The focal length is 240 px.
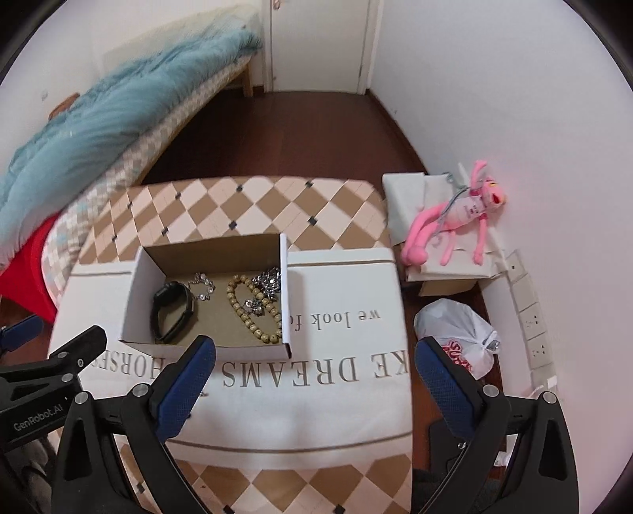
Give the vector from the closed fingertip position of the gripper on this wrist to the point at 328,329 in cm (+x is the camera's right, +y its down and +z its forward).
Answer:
(1.5, 3.4, 14.9)

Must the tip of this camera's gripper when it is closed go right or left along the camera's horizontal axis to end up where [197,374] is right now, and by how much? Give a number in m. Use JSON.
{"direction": "left", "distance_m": 0.048}

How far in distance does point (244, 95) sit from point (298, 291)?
2.228m

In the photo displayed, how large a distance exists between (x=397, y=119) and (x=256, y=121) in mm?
960

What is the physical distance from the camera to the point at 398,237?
2.452 ft

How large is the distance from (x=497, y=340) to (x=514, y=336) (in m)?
0.090

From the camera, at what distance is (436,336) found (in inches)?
23.82

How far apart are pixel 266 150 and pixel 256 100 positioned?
0.922 metres

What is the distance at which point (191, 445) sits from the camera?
193 millimetres

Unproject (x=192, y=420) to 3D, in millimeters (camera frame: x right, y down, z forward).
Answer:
(-137, 170, 210)

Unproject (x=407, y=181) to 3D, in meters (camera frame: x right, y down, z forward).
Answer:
(0.333, -0.315, 0.792)

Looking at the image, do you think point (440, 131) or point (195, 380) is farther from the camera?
point (440, 131)

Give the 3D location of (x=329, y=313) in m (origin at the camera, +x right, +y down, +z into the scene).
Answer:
(0.018, 0.053, 0.289)

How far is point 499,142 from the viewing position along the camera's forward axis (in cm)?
54.0

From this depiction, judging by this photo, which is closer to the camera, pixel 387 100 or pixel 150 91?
pixel 150 91

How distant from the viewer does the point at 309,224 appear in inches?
14.12

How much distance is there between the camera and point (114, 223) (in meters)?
0.352

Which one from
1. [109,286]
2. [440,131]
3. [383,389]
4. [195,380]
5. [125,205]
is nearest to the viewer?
[195,380]

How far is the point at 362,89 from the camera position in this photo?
1.814 metres

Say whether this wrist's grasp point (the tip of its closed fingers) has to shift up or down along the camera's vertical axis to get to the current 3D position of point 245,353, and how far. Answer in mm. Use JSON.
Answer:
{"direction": "down", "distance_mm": 43}

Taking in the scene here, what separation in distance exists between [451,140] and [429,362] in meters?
1.072

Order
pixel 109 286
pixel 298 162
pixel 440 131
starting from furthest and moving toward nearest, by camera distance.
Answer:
pixel 298 162
pixel 440 131
pixel 109 286

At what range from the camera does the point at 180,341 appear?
25.6cm

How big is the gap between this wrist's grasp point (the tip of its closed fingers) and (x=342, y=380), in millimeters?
150

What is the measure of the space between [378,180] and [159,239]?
3.481 feet

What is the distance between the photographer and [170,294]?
0.863ft

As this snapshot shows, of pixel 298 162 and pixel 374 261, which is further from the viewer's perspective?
pixel 298 162
